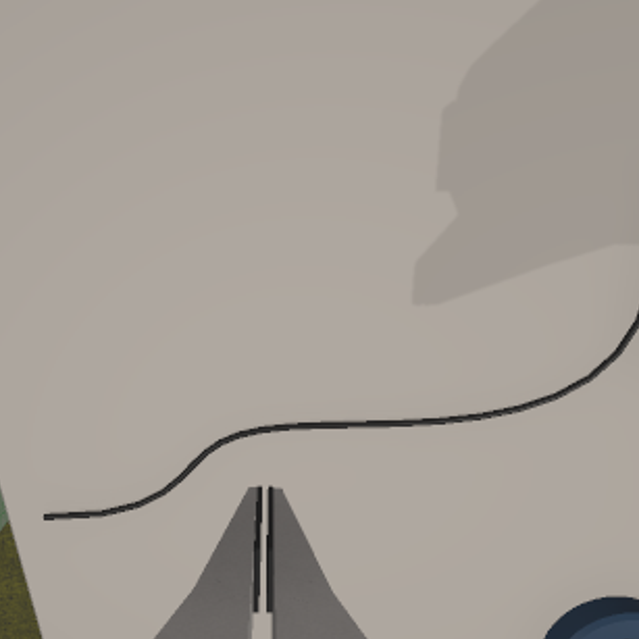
### How far should the hand move laterally to line up with the point at 213,431 (metres)? Return JSON. Count right as positive.
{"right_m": -0.03}

### gripper pushed 0.4 metres where it points... still short of the point at 213,431? Return JSON.
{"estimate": false}

### What's the spacing between the jaw tips and the point at 452,242 (metres)? Return JSON.
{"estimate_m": 0.21}

